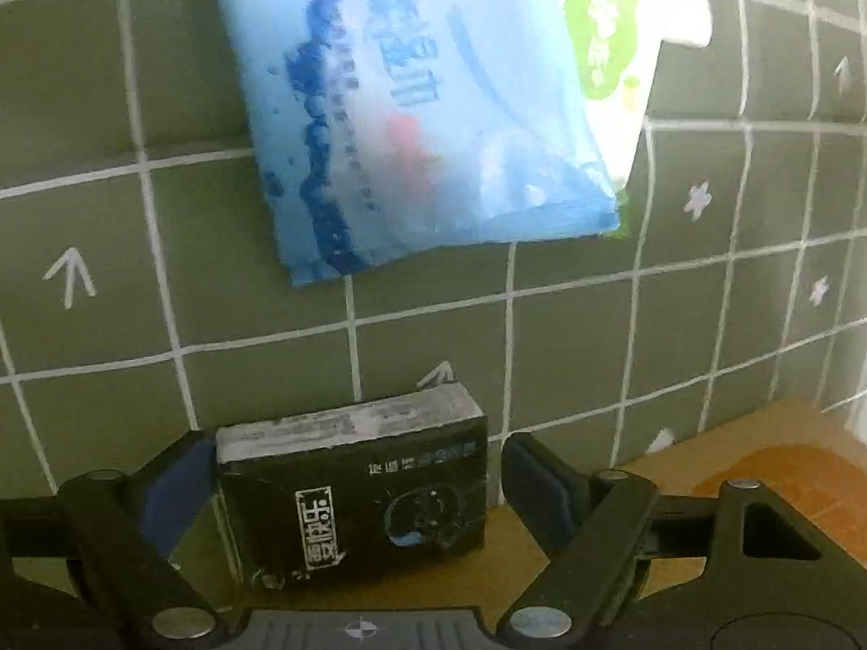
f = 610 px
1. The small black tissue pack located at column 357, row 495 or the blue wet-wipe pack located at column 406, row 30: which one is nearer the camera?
The blue wet-wipe pack.
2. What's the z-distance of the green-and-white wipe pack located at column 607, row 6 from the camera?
Roughly 12.5 centimetres.
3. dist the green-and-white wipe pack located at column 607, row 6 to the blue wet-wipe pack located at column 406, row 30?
Roughly 5.6 centimetres.
